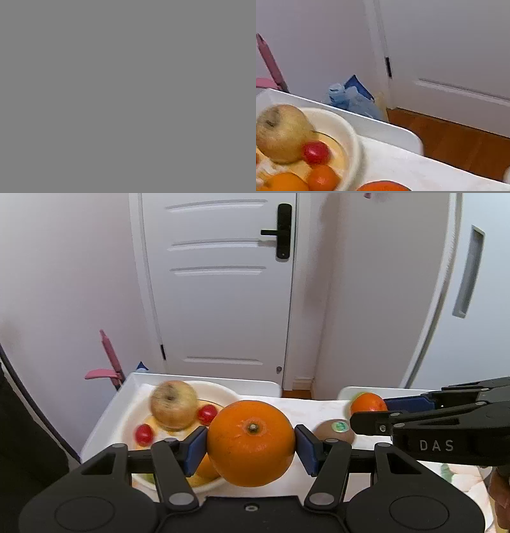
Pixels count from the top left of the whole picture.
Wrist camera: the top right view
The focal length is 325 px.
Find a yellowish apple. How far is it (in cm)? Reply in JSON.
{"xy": [282, 133], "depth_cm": 37.0}
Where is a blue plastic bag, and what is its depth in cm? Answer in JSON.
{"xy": [349, 97], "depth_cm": 107.0}
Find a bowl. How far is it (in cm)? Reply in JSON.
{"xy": [349, 145], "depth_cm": 38.6}
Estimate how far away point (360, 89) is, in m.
1.459
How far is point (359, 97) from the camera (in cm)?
111.8
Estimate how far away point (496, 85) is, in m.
1.269
